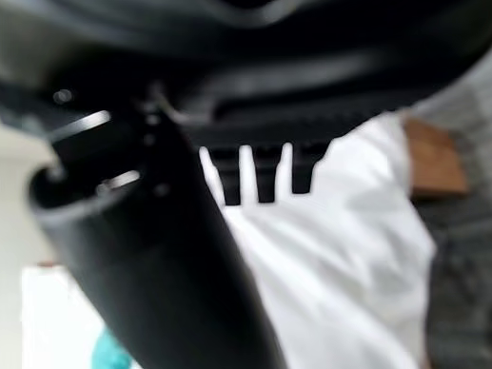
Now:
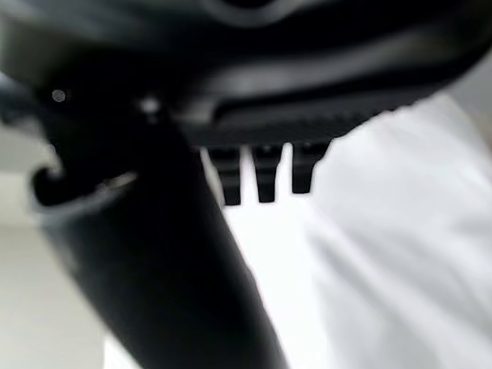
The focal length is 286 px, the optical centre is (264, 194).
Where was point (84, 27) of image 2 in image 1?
on the gripper
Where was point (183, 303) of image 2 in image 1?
on the gripper
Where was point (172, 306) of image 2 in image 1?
on the gripper
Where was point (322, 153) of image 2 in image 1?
on the gripper
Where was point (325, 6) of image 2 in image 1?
on the gripper
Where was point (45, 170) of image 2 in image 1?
on the gripper
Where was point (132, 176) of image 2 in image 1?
on the gripper
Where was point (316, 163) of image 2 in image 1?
on the gripper
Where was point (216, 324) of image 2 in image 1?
on the gripper
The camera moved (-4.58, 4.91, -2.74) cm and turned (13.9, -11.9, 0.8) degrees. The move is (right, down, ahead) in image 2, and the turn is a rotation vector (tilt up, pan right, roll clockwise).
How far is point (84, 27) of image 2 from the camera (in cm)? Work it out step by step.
Match in image 1: it moves with the camera, so can't triangulate
Depth by eye ≈ 4.5 cm
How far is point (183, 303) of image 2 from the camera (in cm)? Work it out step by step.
Match in image 1: it moves with the camera, so can't triangulate
Depth by eye ≈ 6.1 cm
